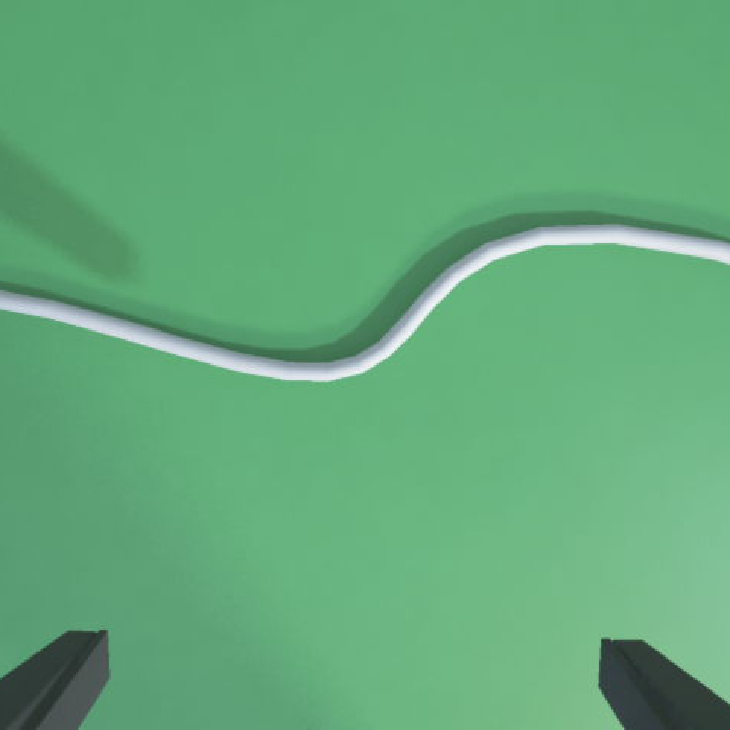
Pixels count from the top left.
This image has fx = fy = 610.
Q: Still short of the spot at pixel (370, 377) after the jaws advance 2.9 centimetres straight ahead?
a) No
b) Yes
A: b) Yes
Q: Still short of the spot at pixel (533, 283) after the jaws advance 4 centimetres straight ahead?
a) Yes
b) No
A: a) Yes
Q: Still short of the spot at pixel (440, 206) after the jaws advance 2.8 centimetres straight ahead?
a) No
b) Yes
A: b) Yes
